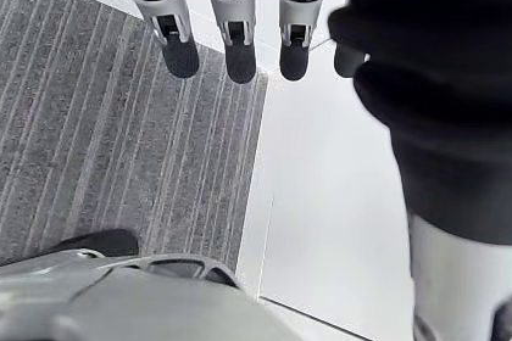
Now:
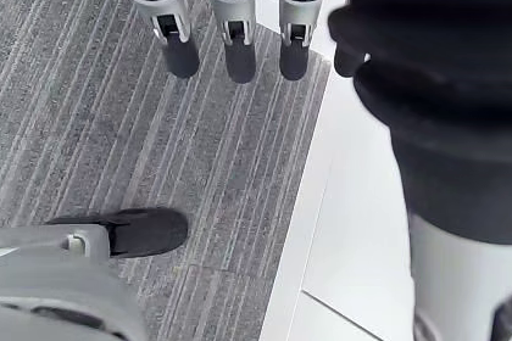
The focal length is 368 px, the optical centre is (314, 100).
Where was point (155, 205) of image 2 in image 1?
[100, 230]
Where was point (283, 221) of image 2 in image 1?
[235, 232]
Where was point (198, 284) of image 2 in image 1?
hidden
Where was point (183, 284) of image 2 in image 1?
hidden
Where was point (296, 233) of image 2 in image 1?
[249, 242]
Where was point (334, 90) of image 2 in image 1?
[275, 101]
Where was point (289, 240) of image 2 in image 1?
[242, 250]
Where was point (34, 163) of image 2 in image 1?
out of view
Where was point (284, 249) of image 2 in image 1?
[238, 259]
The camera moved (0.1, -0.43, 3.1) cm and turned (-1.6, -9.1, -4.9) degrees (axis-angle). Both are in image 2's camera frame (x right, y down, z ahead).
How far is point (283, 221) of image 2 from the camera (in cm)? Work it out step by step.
In image 1: (235, 232)
Lens distortion: small
With the camera's turn undone = (235, 232) rotated by (1.6, 9.1, 4.9) degrees = (285, 213)
Disparity in y = 213 - 221 = -8 px, too small to triangulate
Depth by eye ≈ 65.3 cm
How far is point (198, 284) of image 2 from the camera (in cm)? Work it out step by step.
In image 1: hidden, so can't triangulate
Depth by eye ≈ 57.4 cm
